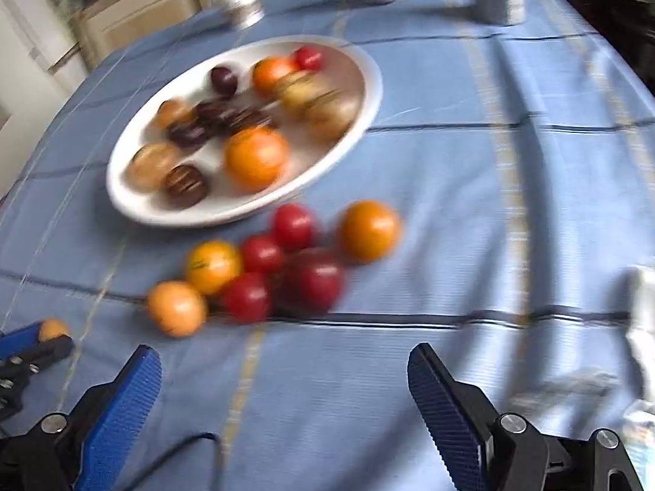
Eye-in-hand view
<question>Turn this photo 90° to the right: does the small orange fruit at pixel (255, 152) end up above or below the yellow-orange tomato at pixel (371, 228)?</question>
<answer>above</answer>
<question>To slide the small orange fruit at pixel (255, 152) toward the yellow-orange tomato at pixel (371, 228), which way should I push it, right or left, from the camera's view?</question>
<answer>right</answer>
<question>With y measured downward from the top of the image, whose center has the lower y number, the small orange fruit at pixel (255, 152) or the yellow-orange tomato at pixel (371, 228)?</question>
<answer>the small orange fruit</answer>
